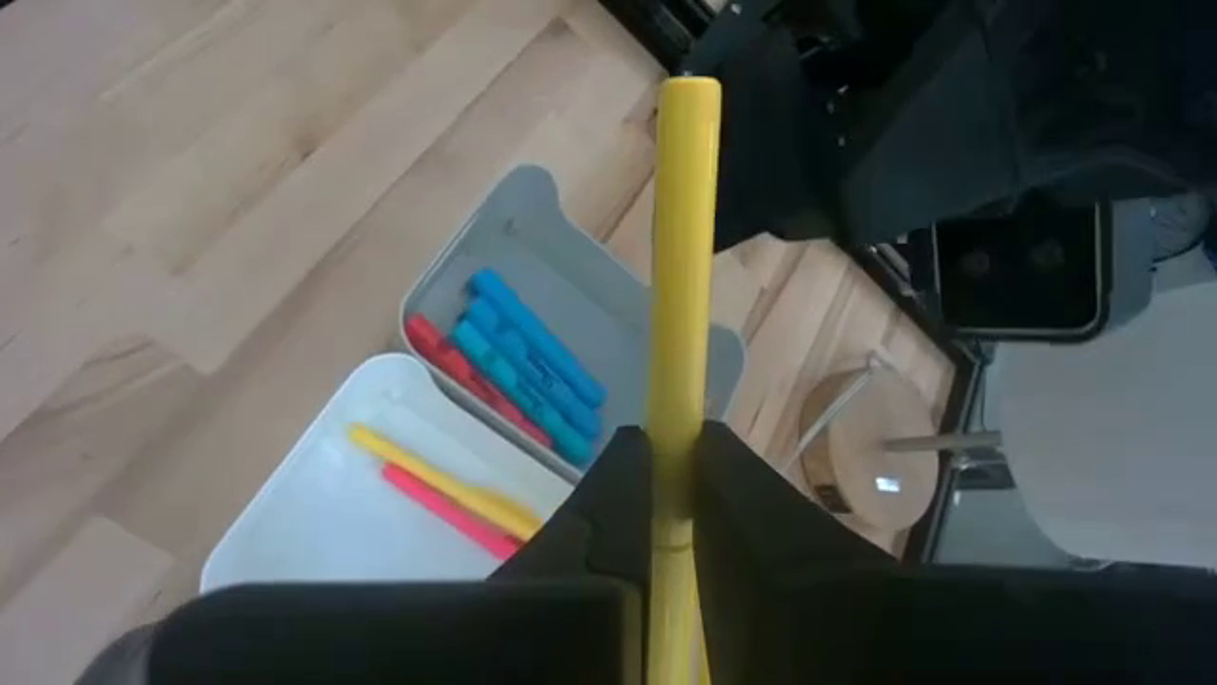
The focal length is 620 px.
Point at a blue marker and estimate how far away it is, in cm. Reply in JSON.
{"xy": [487, 284], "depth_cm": 39.3}
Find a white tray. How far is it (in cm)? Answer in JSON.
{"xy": [328, 526], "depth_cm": 33.9}
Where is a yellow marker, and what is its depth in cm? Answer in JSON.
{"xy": [691, 96], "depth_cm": 8.8}
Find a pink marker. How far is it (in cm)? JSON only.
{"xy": [480, 531], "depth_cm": 36.9}
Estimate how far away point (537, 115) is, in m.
0.462
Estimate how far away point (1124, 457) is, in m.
0.327
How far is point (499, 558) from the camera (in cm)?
37.2
